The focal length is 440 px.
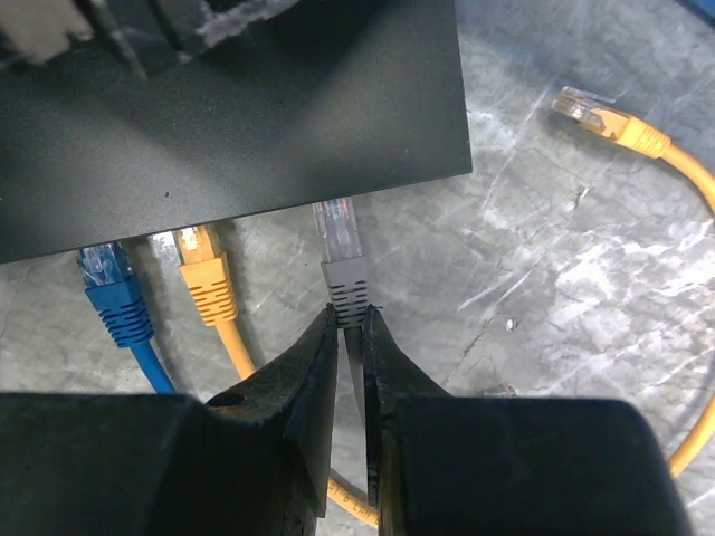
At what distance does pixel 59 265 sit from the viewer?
0.145 m

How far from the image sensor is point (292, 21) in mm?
111

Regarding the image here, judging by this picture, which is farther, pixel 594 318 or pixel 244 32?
pixel 594 318

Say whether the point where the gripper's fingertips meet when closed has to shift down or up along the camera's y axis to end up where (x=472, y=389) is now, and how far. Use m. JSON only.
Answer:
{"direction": "down", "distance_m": 0.032}

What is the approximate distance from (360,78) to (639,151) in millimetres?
99

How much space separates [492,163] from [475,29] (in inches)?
1.74

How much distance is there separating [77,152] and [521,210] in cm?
14.1

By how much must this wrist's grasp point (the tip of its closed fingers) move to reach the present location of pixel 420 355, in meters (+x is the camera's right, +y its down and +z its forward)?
(0.027, 0.017, 0.022)

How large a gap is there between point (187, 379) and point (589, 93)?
0.584ft

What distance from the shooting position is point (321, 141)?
0.397 ft

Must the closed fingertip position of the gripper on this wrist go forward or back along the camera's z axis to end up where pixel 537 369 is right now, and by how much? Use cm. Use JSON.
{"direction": "forward", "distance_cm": 3.1}

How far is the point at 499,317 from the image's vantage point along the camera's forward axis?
0.564 ft

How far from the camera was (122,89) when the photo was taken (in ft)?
0.363

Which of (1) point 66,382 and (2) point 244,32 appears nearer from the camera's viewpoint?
(2) point 244,32

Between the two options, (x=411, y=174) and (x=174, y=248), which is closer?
(x=411, y=174)

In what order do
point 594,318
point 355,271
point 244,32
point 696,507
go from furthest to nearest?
point 696,507 > point 594,318 > point 355,271 > point 244,32

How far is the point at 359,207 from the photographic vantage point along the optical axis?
0.505 feet

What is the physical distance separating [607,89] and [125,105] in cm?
15.5

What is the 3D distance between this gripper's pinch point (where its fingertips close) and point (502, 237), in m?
0.065

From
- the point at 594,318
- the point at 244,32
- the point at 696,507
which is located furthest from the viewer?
the point at 696,507

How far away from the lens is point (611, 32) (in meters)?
0.150

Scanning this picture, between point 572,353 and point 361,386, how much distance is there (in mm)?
131

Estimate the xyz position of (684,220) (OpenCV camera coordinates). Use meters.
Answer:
(0.126, -0.018, 0.172)

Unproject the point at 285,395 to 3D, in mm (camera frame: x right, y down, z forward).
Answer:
(-14, 23, 77)

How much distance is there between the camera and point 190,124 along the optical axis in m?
0.115

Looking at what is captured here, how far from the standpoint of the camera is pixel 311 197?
0.410 feet

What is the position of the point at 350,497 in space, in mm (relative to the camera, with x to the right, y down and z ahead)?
(-2, 34, 65)
